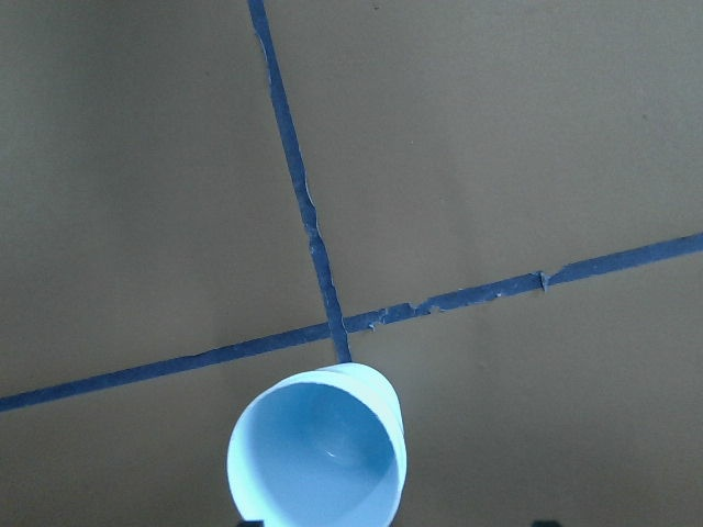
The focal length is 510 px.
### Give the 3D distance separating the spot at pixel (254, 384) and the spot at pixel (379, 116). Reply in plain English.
The segment joining the spot at pixel (254, 384) and the spot at pixel (379, 116) has a length of 18.5 cm.

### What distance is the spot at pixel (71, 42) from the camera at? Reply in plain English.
The camera's distance to the spot at pixel (71, 42) comes out to 35.1 cm.

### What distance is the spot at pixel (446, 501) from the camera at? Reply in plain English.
Along the camera's viewing axis, the spot at pixel (446, 501) is 30.0 cm out.

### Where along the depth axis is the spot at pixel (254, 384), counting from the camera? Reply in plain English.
Relative to the camera, the spot at pixel (254, 384) sits at a depth of 32.3 cm.

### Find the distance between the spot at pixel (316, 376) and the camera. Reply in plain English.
The distance between the lens and the spot at pixel (316, 376) is 25.3 cm.

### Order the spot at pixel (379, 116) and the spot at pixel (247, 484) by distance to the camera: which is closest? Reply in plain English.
Of the spot at pixel (379, 116) and the spot at pixel (247, 484), the shallower in depth is the spot at pixel (247, 484).

